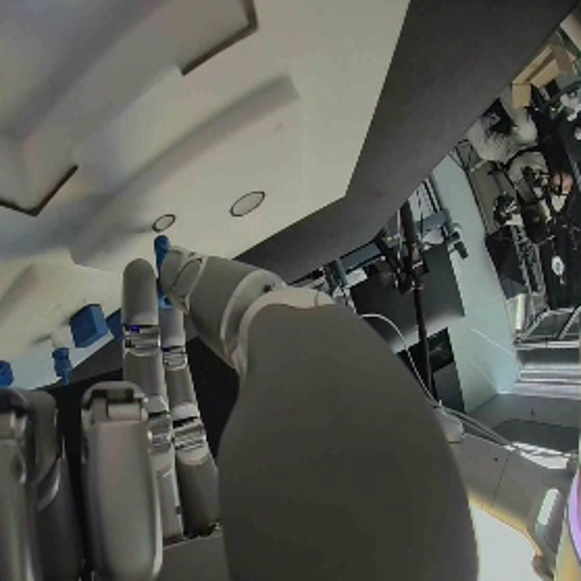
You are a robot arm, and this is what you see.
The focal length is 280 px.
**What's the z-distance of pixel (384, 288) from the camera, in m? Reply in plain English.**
Along the camera's viewing axis, pixel (384, 288) is 1.44 m out.

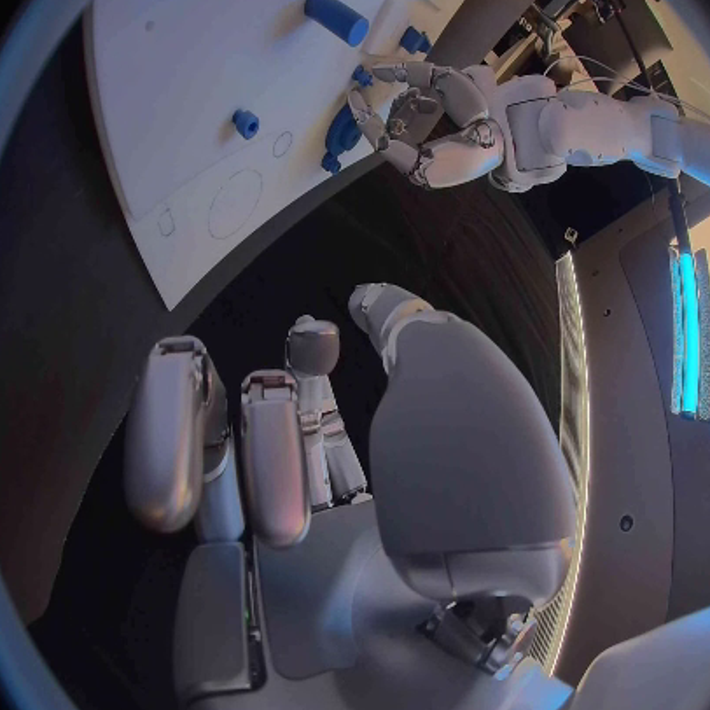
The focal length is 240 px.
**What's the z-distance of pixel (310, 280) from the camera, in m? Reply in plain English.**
Along the camera's viewing axis, pixel (310, 280) is 0.39 m out.

